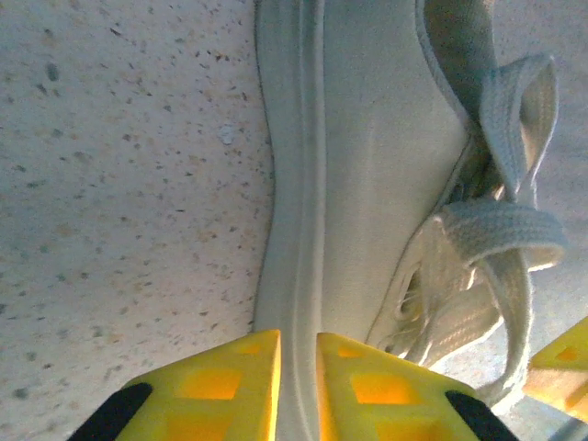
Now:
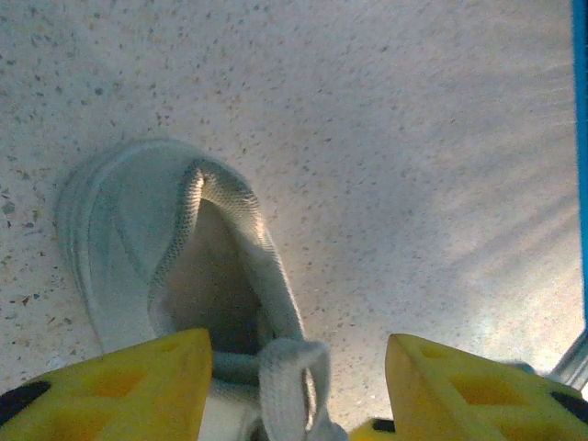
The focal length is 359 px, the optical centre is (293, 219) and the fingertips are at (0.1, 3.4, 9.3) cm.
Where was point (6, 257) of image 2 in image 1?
[215, 9]
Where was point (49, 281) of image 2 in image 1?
[239, 50]
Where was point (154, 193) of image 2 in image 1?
out of view
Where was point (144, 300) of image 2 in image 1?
out of view
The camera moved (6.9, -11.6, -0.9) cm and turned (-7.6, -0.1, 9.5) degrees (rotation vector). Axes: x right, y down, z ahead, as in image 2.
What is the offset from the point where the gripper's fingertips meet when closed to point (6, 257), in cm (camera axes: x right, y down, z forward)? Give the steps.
In image 1: (215, 9)
Lens distortion: small
Without the rotation = (215, 9) rotated by (7.6, 0.1, -9.5) degrees = (168, -42)
Disparity in y = -42 − 257 = -299 px
Pixels from centre = -42 − 219 = -261 px
Depth = (focal length × move down − pixels from centre × move ahead) / disparity = (359 × (-11.6) − (-261) × (-0.9)) / (-299) = (-4164.4 − 234.9) / (-299) = -4399.3 / (-299) = 14.7 cm
Right of the camera ≈ -11.9 cm
Down from the camera ≈ 1.6 cm
From the fingertips = (right, down, depth) − fingertips = (-11.9, 1.6, 14.7) − (0.1, 3.4, 9.3) = (-12.0, -1.8, 5.4) cm
Between the fingers? no
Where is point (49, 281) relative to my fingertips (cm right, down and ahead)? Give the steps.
In image 1: (239, 50)
Lens distortion: small
Without the rotation = (239, 50) rotated by (7.6, 0.1, -9.5) degrees = (202, 0)
Disparity in y = 0 − 281 = -281 px
Pixels from centre = 0 − 219 = -219 px
Depth = (focal length × move down − pixels from centre × move ahead) / disparity = (359 × (-11.6) − (-219) × (-0.9)) / (-281) = (-4164.4 − 197.1) / (-281) = -4361.5 / (-281) = 15.5 cm
Right of the camera ≈ -10.7 cm
Down from the camera ≈ 2.7 cm
From the fingertips = (right, down, depth) − fingertips = (-10.7, 2.7, 15.5) − (0.1, 3.4, 9.3) = (-10.8, -0.7, 6.2) cm
Between the fingers? no
